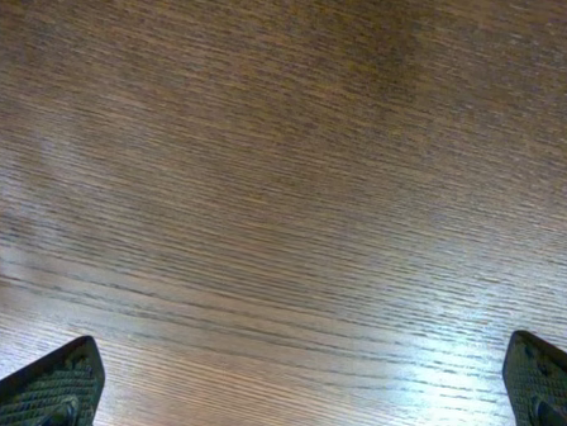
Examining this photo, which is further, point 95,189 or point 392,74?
point 95,189

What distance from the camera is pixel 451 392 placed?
0.168m

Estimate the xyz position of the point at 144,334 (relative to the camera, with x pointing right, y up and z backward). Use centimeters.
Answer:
(-5.8, -5.1, -17.6)

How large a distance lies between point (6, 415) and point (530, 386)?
96 millimetres

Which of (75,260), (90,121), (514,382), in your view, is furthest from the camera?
(75,260)

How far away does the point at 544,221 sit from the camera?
5.34 inches

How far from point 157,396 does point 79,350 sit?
115 mm

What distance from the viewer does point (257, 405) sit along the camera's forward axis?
0.183 m

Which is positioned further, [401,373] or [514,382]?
[401,373]

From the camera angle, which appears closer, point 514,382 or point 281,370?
point 514,382

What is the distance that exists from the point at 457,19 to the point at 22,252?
178 mm

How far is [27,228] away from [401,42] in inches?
5.99

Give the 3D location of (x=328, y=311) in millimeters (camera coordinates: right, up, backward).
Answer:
(18, -38, -160)

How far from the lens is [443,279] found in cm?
14.9

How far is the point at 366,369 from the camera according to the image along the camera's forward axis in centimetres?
16.9

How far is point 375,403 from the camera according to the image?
0.574 ft

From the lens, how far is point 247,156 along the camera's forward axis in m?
0.141

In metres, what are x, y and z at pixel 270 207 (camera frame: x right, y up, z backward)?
(-0.004, 0.002, -0.147)

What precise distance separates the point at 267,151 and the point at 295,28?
0.129 feet

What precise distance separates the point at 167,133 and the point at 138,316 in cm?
7.9

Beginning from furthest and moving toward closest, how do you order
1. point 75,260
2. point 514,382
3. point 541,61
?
point 75,260, point 541,61, point 514,382

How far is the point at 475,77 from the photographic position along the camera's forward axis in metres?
0.122

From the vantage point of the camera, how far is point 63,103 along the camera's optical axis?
0.467 feet
